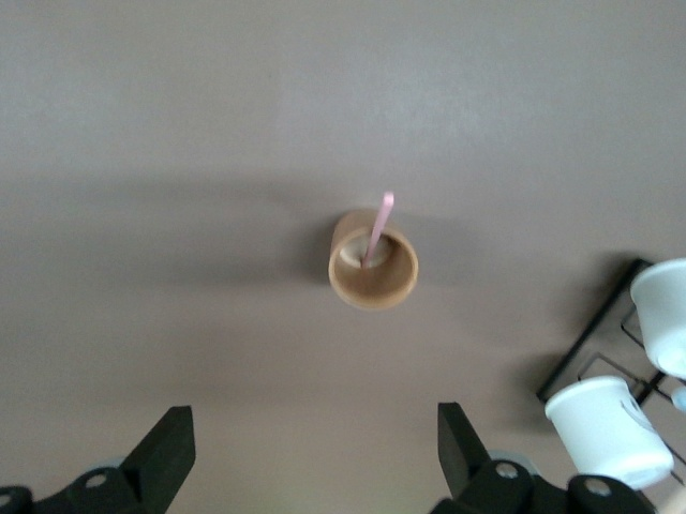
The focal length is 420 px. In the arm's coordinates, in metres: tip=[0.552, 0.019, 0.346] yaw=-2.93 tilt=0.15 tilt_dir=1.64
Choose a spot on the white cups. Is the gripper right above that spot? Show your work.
White cups: pixel (627, 423)
Spot straight below the gripper: (336, 256)
Gap right in the picture ≈ 0.288 m
Gap up in the picture ≈ -0.167 m
Picture right, in the arm's axes = (cos(yaw), sin(yaw)) = (cos(-2.93), sin(-2.93)) = (-0.978, -0.210)
Picture up, in the arm's axes = (-sin(yaw), cos(yaw)) = (0.210, -0.978)
Move = gap right · picture right + gap up · picture up = 0.288 · (-0.978, -0.210) + (-0.167) · (0.210, -0.978) = (-0.317, 0.103) m
New position = tip + move = (0.552, 0.019) + (-0.317, 0.103) = (0.235, 0.122) m
Length of the move = √((-0.317)² + 0.103²) = 0.333 m
Lined up (within 0.02 m)? 0.333 ≥ 0.02, so no
